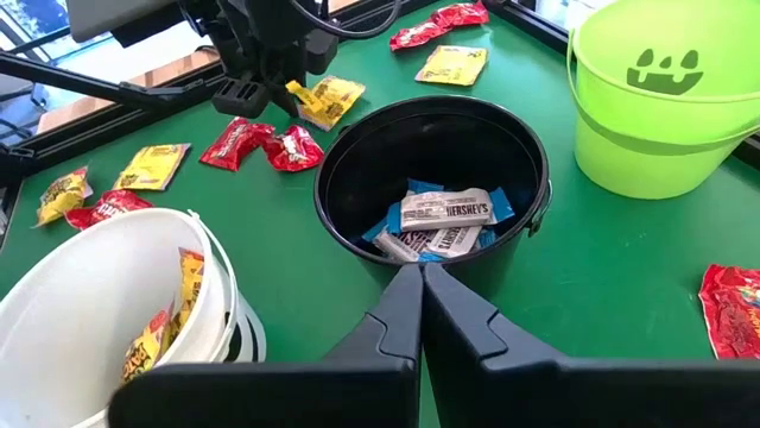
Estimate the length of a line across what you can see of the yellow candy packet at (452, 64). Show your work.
Physical span ≈ 7.4 cm
Opposite edges: (426, 63), (482, 67)
Span in the image = √((482 − 426)² + (67 − 63)²) = 56 px
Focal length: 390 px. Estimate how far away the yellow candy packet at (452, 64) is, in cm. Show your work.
Distance = focal length × physical span ÷ span in the image = 390 × 7.4 ÷ 56 = 51.5 cm
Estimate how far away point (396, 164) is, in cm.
32.2
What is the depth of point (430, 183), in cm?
32.7
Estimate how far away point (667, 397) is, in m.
0.035
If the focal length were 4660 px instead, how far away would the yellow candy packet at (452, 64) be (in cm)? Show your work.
Distance = focal length × physical span ÷ span in the image = 4660 × 7.4 ÷ 56 = 615.8 cm
